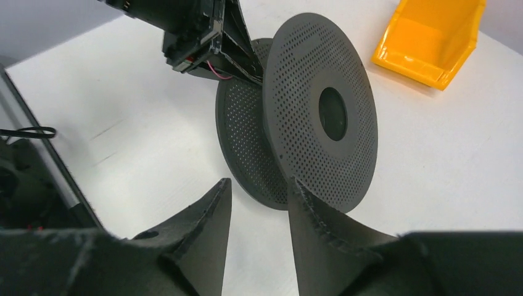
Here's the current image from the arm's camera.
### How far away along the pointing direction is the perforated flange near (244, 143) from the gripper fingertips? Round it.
9 centimetres.

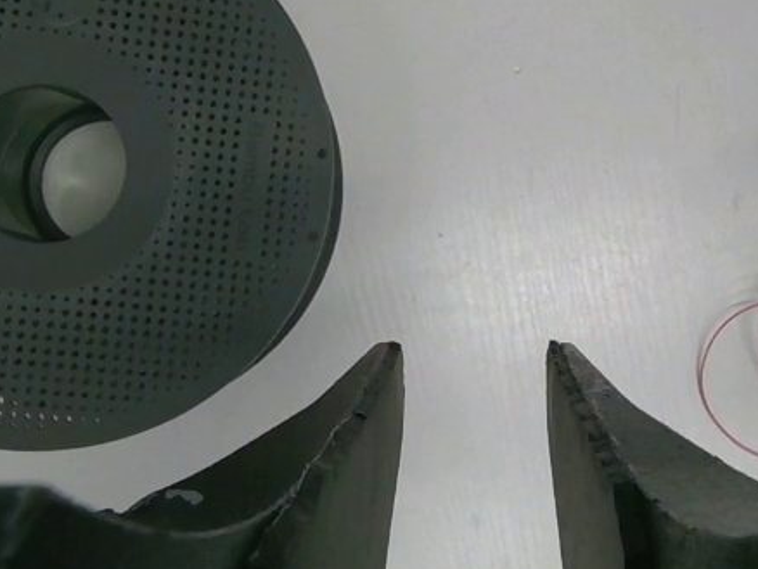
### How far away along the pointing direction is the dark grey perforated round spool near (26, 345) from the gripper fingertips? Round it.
6 centimetres.

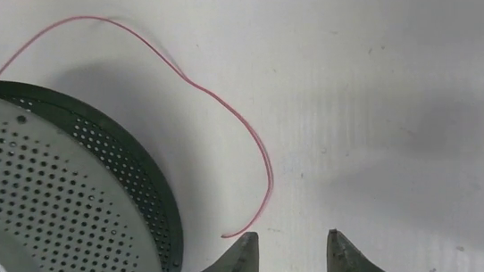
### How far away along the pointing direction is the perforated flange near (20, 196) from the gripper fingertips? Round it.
3 centimetres.

